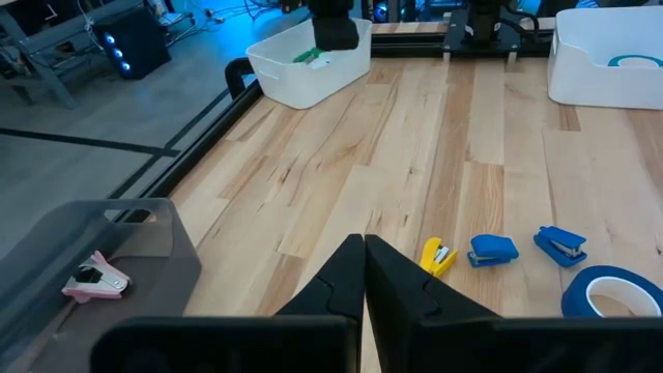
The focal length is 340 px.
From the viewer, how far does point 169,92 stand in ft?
9.10

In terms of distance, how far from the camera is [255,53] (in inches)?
22.42

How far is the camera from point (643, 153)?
0.37m

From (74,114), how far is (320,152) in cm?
316.3

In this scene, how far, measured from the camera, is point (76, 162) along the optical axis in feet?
7.19

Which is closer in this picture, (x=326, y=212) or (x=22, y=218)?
(x=326, y=212)

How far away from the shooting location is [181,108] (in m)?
2.53

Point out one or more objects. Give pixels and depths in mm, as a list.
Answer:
- pink stapler remover [94,280]: 325 mm

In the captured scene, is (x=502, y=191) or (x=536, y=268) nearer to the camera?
(x=536, y=268)

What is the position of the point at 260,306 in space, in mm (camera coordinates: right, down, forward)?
(-67, 106, 306)

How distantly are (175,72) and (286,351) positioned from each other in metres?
3.58

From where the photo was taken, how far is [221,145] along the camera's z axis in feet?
1.68

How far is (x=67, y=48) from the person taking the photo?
3.09m

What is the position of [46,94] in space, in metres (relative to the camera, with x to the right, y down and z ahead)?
(-2.565, -0.846, 2.960)

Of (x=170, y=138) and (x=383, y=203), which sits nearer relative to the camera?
(x=383, y=203)

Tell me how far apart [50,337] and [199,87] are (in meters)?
2.79

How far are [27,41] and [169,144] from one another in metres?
1.50

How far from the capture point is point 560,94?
1.487 feet
